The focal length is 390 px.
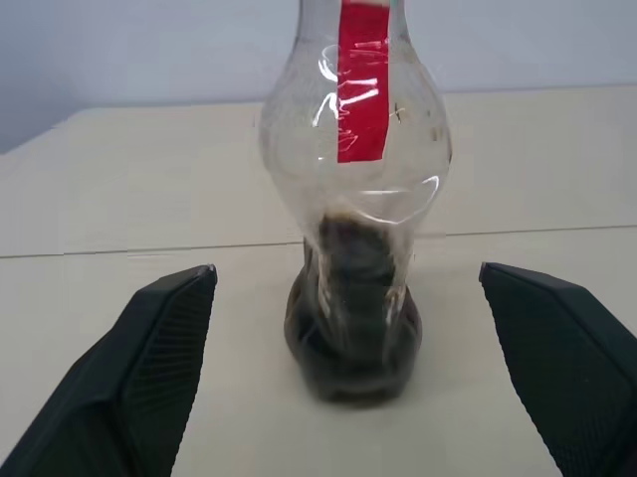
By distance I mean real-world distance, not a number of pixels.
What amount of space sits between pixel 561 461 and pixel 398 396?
0.087m

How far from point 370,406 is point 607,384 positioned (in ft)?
0.339

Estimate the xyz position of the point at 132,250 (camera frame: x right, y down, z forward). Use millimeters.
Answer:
(-118, 6, 248)

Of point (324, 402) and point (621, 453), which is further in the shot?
point (324, 402)

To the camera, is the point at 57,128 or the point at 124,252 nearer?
the point at 124,252

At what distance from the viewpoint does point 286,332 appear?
155 millimetres

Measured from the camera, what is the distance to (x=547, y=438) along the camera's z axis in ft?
0.242

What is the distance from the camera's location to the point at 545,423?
0.074m

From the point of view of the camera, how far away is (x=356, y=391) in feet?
0.480

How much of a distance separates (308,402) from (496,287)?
0.091 m

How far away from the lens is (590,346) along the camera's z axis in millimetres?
64

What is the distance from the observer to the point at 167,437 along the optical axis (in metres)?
0.069

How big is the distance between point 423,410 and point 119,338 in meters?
0.120

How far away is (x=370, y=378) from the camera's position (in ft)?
0.475

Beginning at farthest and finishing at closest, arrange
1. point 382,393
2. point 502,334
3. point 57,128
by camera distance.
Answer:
point 57,128 → point 382,393 → point 502,334

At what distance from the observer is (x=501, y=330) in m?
0.092

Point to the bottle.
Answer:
[350,199]

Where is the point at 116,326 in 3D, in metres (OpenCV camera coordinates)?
(-0.034, 0.015, 0.067)
